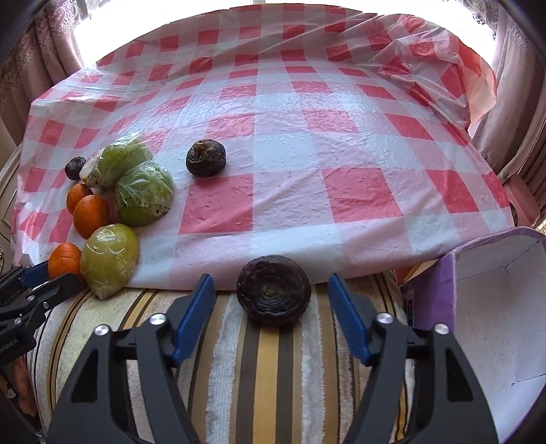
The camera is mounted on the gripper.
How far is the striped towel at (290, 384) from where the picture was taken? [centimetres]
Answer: approximately 8.5cm
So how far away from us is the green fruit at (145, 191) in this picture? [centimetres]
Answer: approximately 14.2cm
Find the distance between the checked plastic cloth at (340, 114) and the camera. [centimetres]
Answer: approximately 22.0cm
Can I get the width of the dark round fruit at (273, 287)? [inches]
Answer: approximately 1.6in
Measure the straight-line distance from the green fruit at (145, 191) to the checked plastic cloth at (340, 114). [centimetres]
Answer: approximately 22.4cm
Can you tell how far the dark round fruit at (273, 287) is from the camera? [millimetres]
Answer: approximately 108mm
